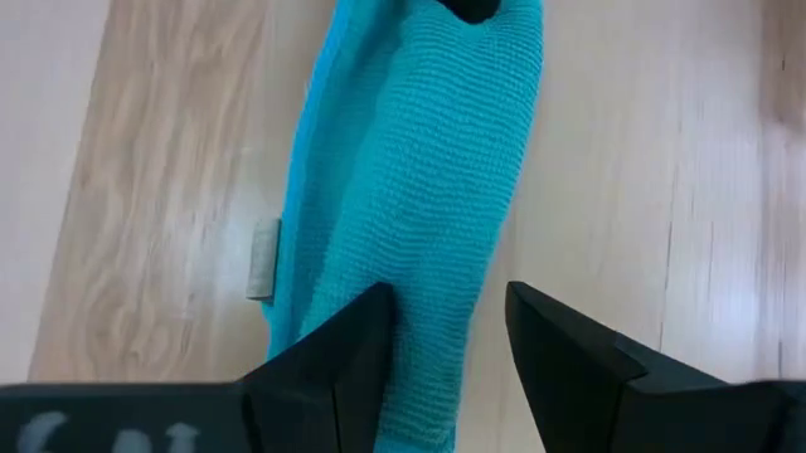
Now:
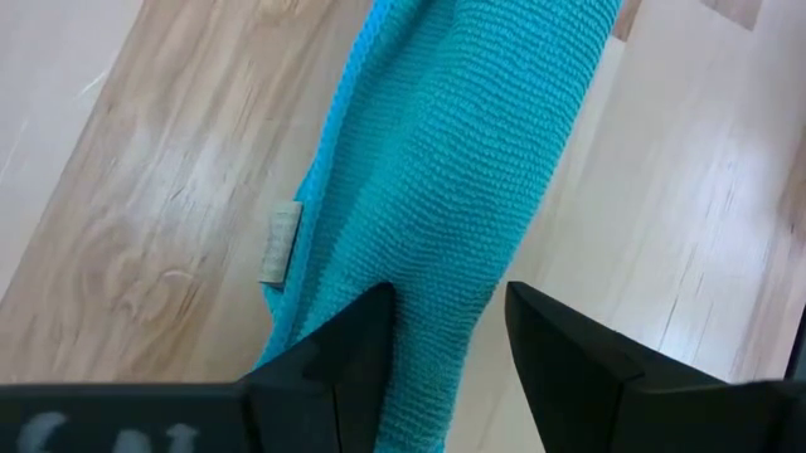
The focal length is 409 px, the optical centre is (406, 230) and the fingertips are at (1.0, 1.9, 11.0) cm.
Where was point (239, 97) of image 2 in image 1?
[191, 143]
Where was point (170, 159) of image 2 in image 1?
[144, 211]
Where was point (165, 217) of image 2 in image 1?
[150, 267]
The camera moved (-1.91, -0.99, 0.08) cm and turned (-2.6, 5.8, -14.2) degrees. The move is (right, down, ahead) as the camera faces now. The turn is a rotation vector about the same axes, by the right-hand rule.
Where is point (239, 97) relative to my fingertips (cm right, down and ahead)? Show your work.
Same point in image 1: (191, 143)
Lens distortion: small
Corrected for the turn = (191, 143) rotated by (2.6, -5.8, 14.2) degrees = (165, 58)
Disparity in x = 165 − 239 = -74 px
Pixels from centre = 165 − 406 = -241 px
Depth = (focal length × move right − pixels from centre × move ahead) ÷ disparity = (409 × (-1.91) − (-241) × 0.08) ÷ (-74) = (-781.19 − (-19.28)) ÷ (-74) = -761.91 ÷ (-74) = 10.3 cm
Right of the camera = (x − centre x) × depth ÷ focal length = (239 − 406) × 10.3 ÷ 409 = -4.2 cm
Down from the camera = (y − centre y) × depth ÷ focal length = (97 − 230) × 10.3 ÷ 409 = -3.3 cm
From the fingertips = (right, down, depth) − fingertips = (-4.2, -3.3, 10.3) − (1.0, 1.9, 11.0) = (-5.2, -5.2, -0.7) cm
Between the fingers? no
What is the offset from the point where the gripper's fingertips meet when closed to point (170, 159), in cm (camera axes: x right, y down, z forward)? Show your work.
Same point in image 1: (144, 211)
Lens distortion: small
Corrected for the turn = (144, 211) rotated by (2.6, -5.8, 14.2) degrees = (96, 116)
Disparity in x = 96 − 170 = -74 px
Pixels from centre = 96 − 406 = -310 px
Depth = (focal length × move right − pixels from centre × move ahead) ÷ disparity = (409 × (-1.91) − (-310) × 0.08) ÷ (-74) = (-781.19 − (-24.8)) ÷ (-74) = -756.39 ÷ (-74) = 10.2 cm
Right of the camera = (x − centre x) × depth ÷ focal length = (170 − 406) × 10.2 ÷ 409 = -5.9 cm
Down from the camera = (y − centre y) × depth ÷ focal length = (159 − 230) × 10.2 ÷ 409 = -1.8 cm
From the fingertips = (right, down, depth) − fingertips = (-5.9, -1.8, 10.2) − (1.0, 1.9, 11.0) = (-6.9, -3.7, -0.8) cm
Between the fingers? no
